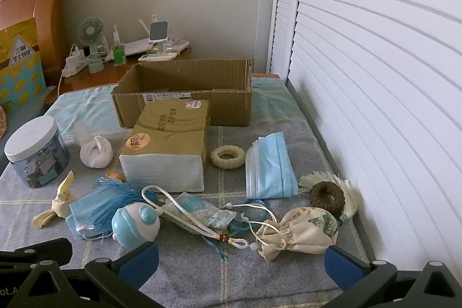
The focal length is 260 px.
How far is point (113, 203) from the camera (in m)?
0.258
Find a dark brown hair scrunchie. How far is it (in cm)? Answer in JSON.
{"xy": [321, 193], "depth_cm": 30.5}
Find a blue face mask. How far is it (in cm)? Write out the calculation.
Pixel: (269, 174)
Endpoints: (246, 167), (290, 164)
Span in the image = √((290 − 246)² + (167 − 164)²) = 44 px
Real span ≈ 5.3 cm
Depth = focal length × real span / span in the image = 260 × 5.3 / 44 = 31.3 cm
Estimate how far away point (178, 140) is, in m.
0.286
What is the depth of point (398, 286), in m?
0.075
